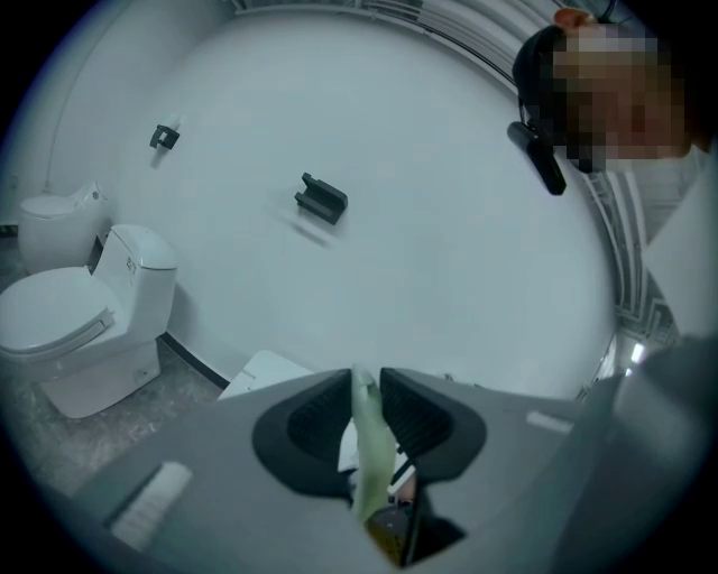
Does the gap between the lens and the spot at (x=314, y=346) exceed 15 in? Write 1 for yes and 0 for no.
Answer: 1
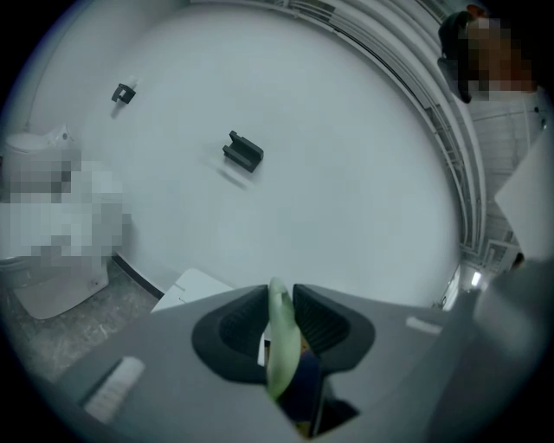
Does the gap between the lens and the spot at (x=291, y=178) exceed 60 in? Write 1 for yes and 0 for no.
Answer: 0
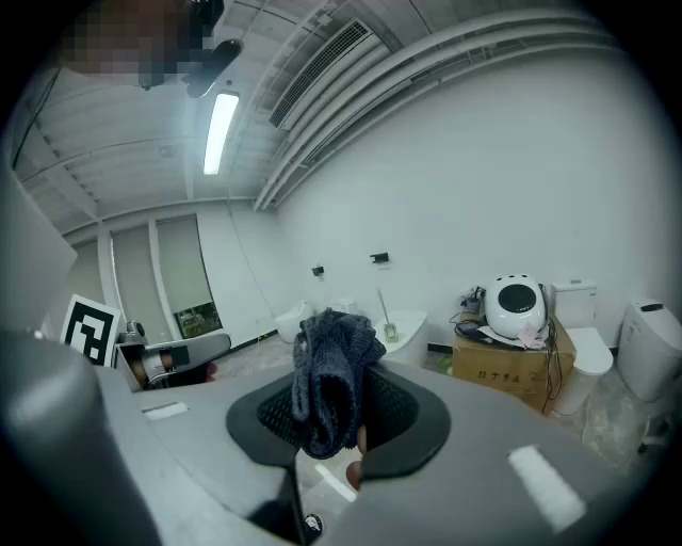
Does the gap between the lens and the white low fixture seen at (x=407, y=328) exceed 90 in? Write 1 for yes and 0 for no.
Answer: 0
